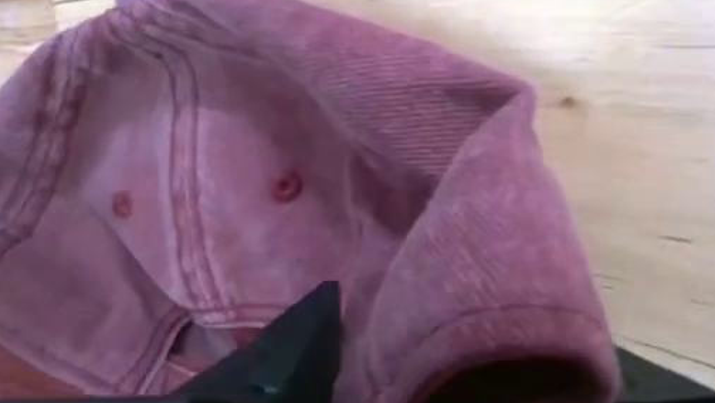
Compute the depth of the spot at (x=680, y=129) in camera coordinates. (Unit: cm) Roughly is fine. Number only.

8

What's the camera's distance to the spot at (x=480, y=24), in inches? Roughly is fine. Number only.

4

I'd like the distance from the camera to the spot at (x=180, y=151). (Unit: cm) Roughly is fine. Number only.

13

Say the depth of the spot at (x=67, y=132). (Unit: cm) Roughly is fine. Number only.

15

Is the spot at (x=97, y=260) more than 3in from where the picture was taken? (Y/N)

Y.

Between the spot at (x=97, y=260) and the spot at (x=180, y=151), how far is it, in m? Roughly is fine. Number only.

0.05

